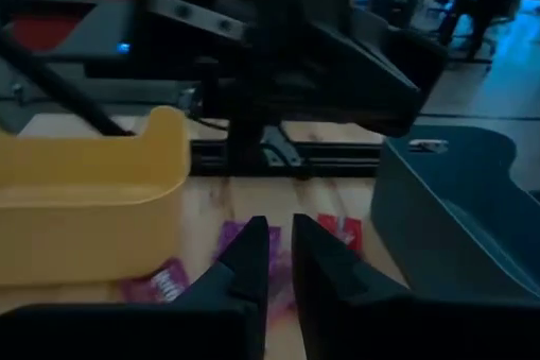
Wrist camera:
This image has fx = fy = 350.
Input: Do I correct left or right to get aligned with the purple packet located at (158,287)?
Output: Left
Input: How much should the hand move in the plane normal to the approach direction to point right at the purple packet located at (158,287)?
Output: 8.8 cm to the left and 16.5 cm down
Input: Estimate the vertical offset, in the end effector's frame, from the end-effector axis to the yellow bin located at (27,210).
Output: 6.4 cm down
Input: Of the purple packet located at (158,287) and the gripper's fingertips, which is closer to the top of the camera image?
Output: The gripper's fingertips
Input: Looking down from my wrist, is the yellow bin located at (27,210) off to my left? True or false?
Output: True
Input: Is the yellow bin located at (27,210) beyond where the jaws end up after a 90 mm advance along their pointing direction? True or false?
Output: True
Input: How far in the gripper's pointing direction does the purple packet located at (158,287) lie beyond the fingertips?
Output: 17.3 cm
